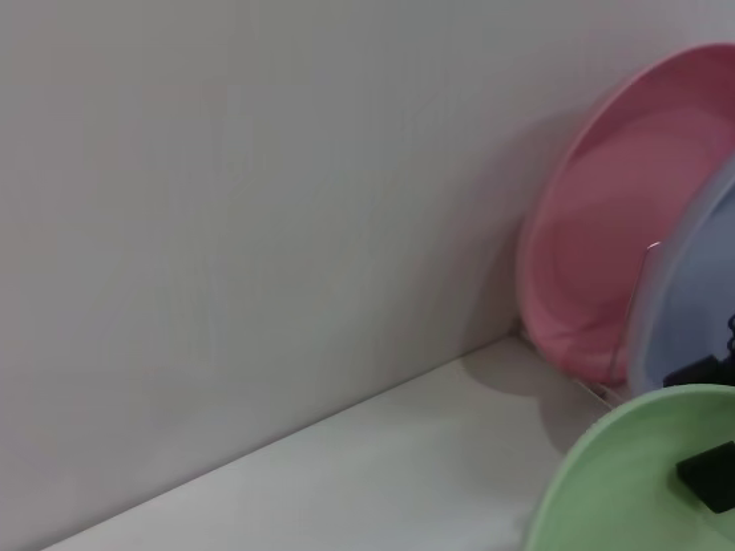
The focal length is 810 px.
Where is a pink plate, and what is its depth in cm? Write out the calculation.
Position in the image: (662, 136)
Edge pixels: (546, 358), (699, 48)
Size in the image = √((699 − 546)² + (358 − 48)²) = 346 px
Actual size ≈ 17.7 cm
Distance = focal length × actual size ÷ size in the image = 810 × 17.7 ÷ 346 = 41.4 cm
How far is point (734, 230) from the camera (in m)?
0.380
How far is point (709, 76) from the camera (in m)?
0.428
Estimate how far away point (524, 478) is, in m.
0.453
